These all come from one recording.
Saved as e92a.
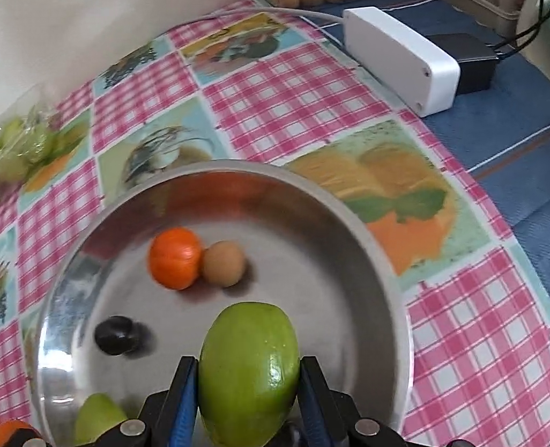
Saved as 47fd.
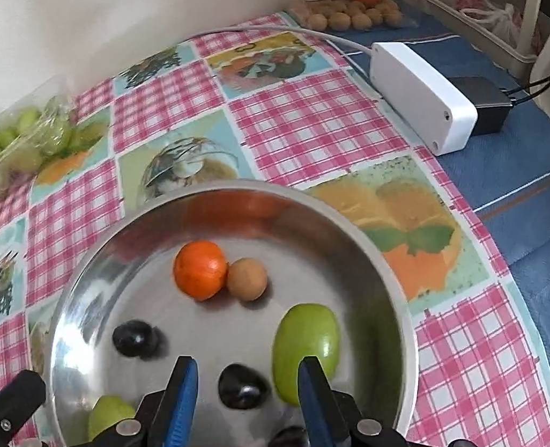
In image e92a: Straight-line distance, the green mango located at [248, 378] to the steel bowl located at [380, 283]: 8cm.
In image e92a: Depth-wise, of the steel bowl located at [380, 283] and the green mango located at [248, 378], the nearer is the green mango.
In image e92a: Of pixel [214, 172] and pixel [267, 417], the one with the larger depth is pixel [214, 172].
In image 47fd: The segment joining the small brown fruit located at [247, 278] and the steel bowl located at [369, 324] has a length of 8cm.
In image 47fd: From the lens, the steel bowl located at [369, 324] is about 18cm away.
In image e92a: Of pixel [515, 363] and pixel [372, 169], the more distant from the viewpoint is pixel [372, 169].
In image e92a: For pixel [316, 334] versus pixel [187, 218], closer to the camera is pixel [316, 334].
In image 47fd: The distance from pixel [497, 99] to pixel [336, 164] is 16cm.
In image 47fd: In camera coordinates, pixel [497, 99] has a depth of 23cm.
